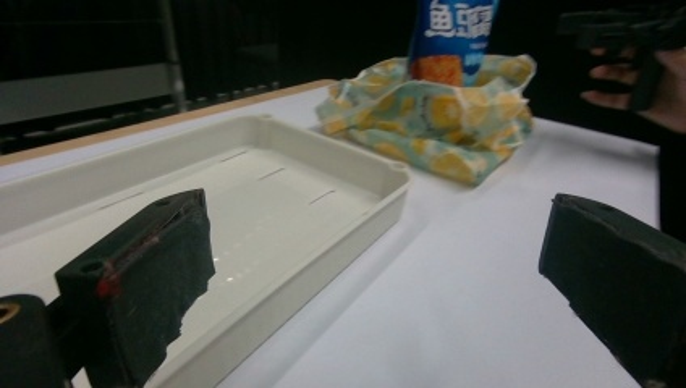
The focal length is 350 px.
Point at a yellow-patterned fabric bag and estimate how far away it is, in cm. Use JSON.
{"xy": [437, 122], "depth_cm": 39.0}
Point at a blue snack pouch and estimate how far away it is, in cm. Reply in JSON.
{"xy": [452, 37], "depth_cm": 40.3}
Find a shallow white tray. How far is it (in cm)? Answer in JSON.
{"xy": [243, 186], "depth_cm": 32.4}
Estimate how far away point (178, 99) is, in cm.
175.0
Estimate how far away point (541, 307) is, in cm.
22.8
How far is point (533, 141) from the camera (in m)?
0.488
